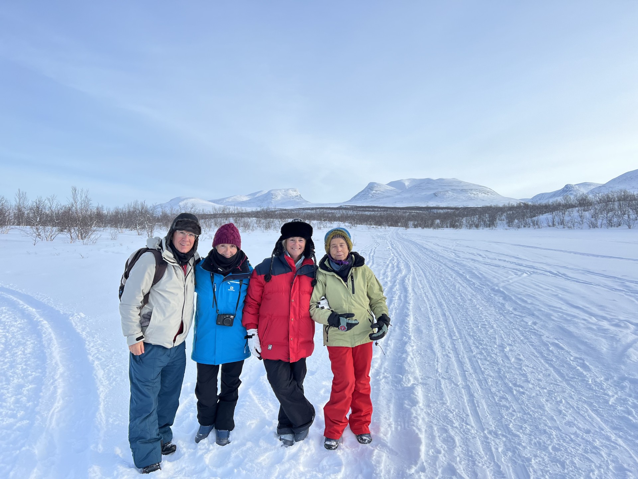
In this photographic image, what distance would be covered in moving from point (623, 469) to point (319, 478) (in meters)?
2.06

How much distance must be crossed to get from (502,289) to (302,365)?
582 cm

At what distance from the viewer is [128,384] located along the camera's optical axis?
122 inches

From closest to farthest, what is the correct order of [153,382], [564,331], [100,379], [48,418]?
[153,382] < [48,418] < [100,379] < [564,331]

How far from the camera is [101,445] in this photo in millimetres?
2277

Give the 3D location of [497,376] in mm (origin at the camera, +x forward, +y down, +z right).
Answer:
(3188, 1471, 1922)

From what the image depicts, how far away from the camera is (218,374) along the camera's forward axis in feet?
11.2

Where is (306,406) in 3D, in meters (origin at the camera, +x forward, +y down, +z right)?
(2.44, 1.38, -0.11)

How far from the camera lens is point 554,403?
8.90ft

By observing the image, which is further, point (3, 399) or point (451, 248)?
point (451, 248)

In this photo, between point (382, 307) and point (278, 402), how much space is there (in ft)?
4.72

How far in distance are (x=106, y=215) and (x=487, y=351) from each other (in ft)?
99.8

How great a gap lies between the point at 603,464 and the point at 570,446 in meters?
0.19

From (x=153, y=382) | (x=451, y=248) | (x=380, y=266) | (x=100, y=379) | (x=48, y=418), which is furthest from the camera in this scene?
(x=451, y=248)

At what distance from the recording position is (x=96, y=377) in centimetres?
321

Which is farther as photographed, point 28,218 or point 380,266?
point 28,218

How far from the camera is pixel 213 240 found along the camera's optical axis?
2.24 metres

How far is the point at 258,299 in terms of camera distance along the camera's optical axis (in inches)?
95.3

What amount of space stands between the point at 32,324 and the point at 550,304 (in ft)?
28.5

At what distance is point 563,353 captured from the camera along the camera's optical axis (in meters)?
3.60

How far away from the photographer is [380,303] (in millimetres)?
2527

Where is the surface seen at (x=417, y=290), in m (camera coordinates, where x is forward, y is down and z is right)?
(6.78, 1.18, 2.25)

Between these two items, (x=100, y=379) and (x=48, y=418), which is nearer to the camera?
(x=48, y=418)
